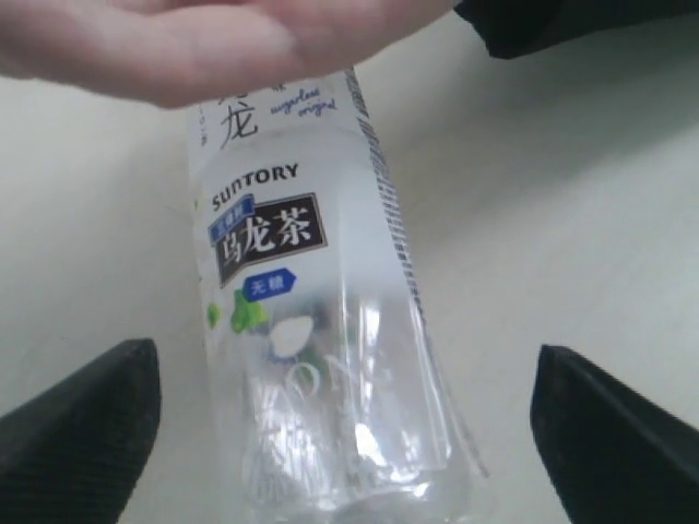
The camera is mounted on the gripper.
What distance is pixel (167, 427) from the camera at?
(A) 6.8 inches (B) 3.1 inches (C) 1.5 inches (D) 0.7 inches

A

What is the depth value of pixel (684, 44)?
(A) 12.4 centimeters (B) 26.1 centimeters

B

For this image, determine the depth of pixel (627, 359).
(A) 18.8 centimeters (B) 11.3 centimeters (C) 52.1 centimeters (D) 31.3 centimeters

A

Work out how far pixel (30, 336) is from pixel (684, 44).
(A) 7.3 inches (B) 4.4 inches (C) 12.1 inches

C

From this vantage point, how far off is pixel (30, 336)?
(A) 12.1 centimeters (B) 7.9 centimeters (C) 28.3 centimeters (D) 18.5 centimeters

D

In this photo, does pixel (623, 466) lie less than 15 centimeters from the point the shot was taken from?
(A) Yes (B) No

A

